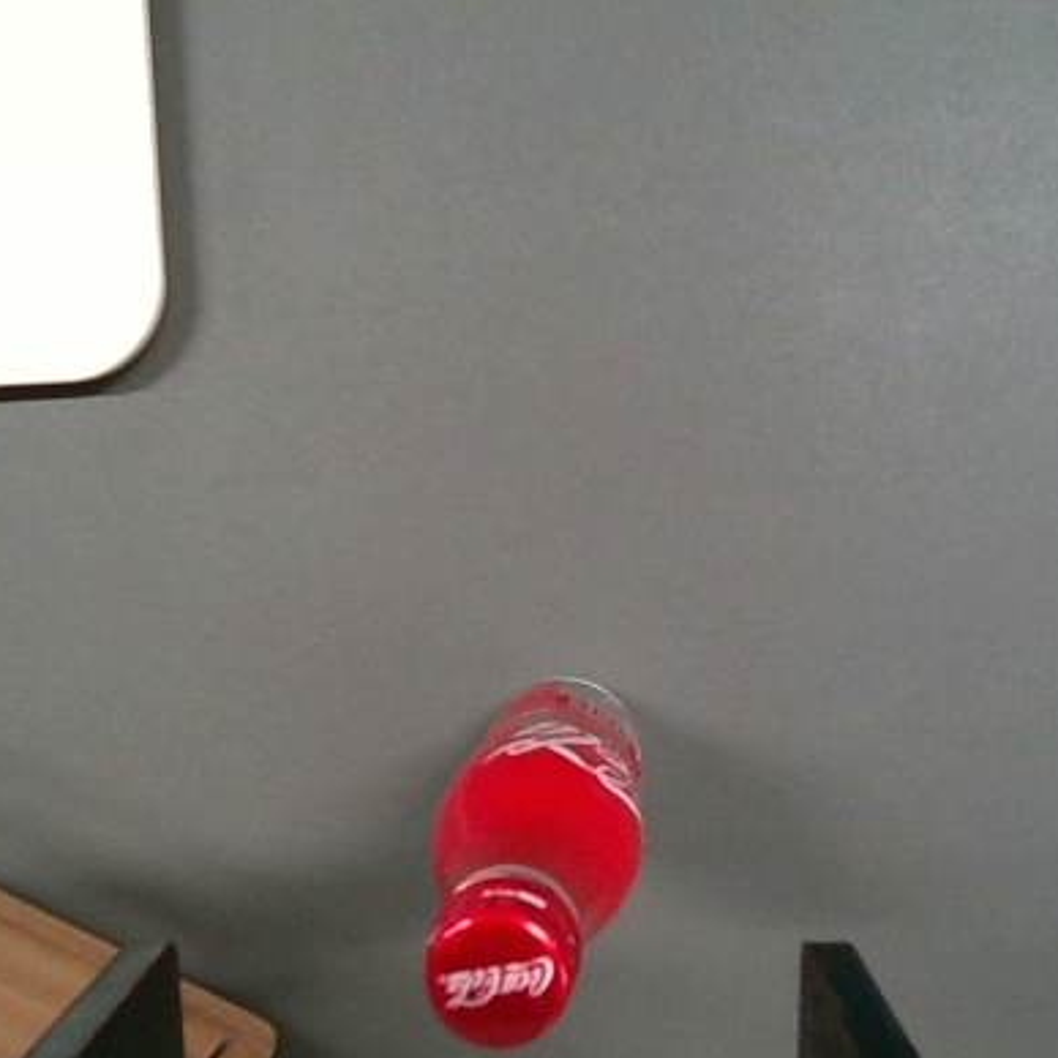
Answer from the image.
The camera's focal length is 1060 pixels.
the red cap width estimate (mm) = 28
the bottle distance from viewpoint (mm) = 245
